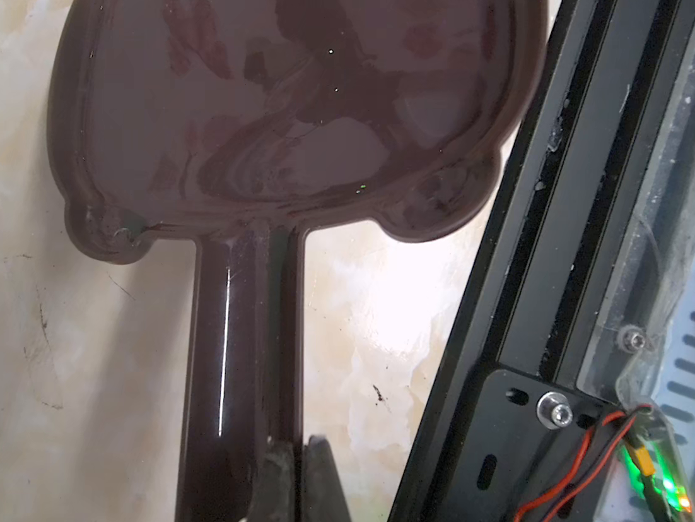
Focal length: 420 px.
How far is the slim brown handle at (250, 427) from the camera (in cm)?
9.5
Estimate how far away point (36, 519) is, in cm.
19.8
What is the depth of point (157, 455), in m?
0.199
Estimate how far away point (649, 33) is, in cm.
20.5
